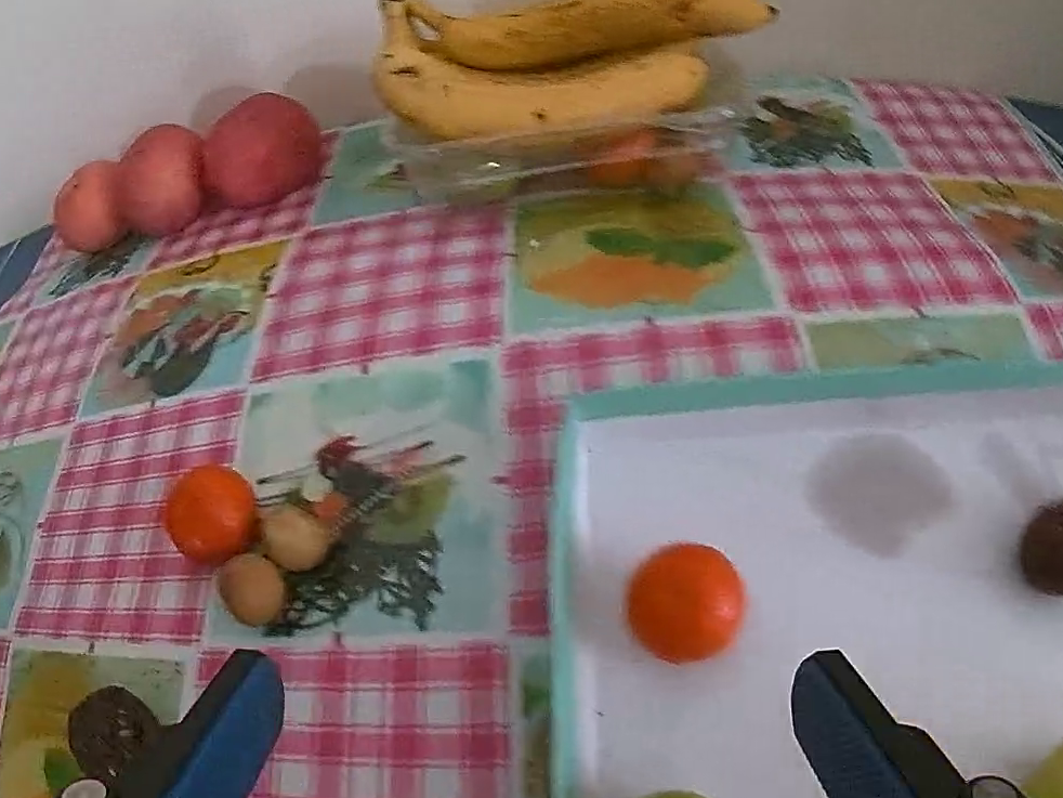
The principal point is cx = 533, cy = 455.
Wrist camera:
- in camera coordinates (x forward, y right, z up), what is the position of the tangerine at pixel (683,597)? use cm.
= (18.0, 4.2, -3.4)
